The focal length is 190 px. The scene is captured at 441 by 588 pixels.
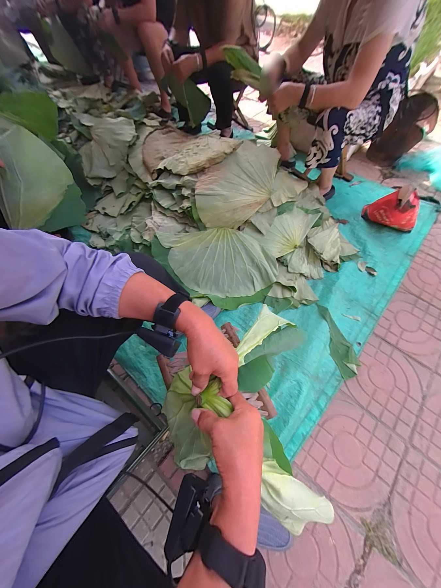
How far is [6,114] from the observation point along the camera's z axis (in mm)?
865

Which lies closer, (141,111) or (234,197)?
(234,197)

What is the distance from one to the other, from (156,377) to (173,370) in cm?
26.5

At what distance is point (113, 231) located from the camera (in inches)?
41.42

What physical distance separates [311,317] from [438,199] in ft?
3.75

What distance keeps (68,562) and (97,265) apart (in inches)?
18.86

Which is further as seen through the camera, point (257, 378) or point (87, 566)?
point (257, 378)

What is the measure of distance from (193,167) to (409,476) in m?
1.46

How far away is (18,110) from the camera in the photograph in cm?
92.1

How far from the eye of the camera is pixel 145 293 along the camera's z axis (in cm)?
30.5

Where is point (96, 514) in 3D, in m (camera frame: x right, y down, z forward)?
(-0.231, 0.412, 0.359)

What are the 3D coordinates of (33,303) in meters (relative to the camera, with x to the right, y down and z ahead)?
(-0.248, 0.013, 0.255)

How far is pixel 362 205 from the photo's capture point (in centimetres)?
116.8

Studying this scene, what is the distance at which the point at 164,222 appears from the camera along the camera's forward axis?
3.082 feet

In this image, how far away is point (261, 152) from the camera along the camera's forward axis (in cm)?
97.6

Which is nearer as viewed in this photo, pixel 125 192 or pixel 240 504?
pixel 240 504

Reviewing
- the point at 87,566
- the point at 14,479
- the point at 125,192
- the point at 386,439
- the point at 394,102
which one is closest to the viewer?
the point at 14,479

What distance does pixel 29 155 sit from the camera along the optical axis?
0.58 meters

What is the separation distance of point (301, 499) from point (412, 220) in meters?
1.27

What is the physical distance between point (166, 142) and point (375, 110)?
1.08 metres

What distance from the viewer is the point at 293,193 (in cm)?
100.4

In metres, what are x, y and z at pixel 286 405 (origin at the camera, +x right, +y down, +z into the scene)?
(0.238, 0.402, 0.695)

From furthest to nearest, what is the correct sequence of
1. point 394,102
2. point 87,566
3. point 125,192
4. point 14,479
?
point 125,192, point 394,102, point 87,566, point 14,479
